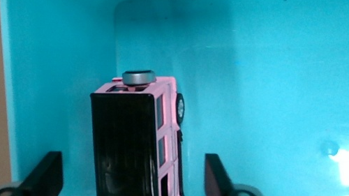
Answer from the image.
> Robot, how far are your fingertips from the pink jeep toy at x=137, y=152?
Looks like 12 mm.
